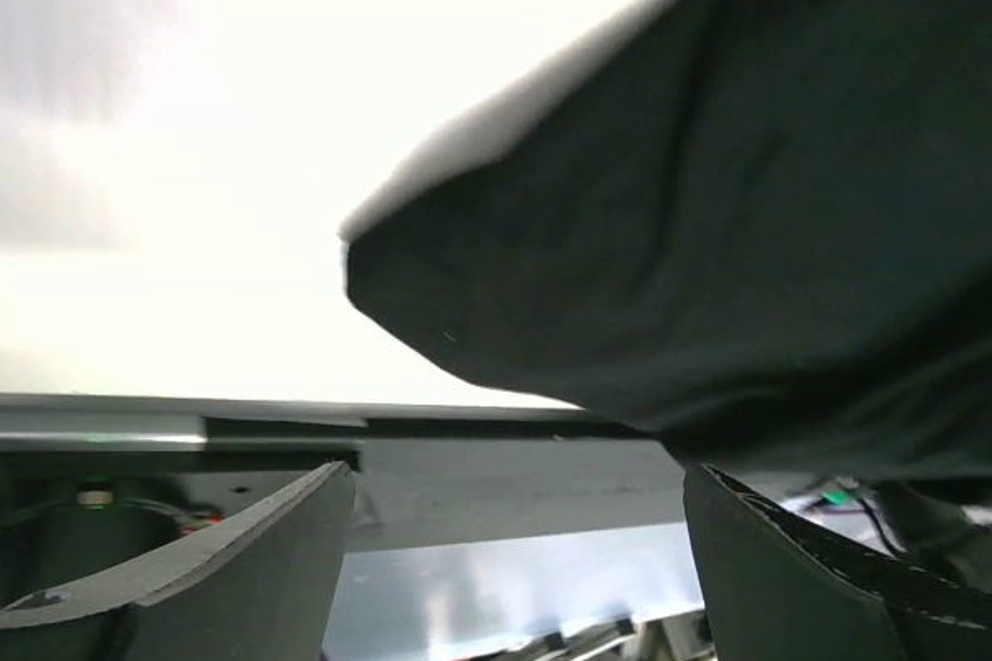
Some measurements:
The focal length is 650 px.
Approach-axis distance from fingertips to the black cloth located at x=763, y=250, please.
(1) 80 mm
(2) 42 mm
(1)
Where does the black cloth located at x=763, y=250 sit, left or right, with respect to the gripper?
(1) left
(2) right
(2)
